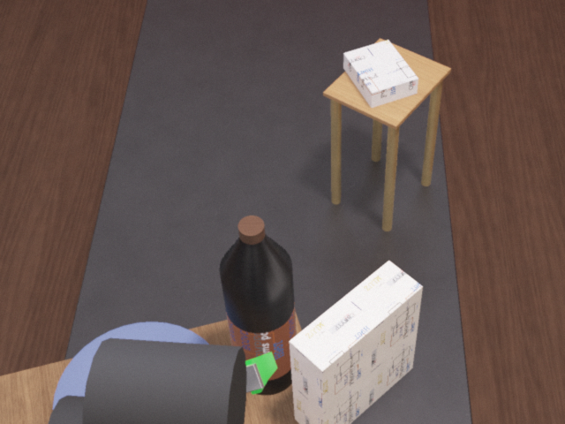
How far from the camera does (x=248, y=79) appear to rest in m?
1.653

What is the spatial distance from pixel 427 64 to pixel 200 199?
1.409 feet

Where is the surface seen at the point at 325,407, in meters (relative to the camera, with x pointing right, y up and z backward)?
(0.052, -0.239, -1.094)

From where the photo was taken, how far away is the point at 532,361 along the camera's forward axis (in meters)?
2.312

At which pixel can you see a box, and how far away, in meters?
[356, 349], 1.058 meters

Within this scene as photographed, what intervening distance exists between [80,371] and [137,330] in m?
0.097

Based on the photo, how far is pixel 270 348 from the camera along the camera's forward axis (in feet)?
3.726

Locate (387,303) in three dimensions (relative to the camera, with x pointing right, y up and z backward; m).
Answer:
(0.127, -0.110, -1.080)

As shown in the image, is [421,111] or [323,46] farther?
[323,46]

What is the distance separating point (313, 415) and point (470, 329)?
133.7cm

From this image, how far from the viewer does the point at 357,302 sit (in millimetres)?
1083

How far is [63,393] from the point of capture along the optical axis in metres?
1.222

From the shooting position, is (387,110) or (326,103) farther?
(326,103)

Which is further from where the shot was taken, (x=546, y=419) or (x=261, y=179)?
(x=546, y=419)

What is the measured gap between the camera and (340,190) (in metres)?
1.423

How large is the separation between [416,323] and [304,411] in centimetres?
18.3

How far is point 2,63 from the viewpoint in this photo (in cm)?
319.9

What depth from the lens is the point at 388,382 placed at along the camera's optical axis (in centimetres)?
120.6
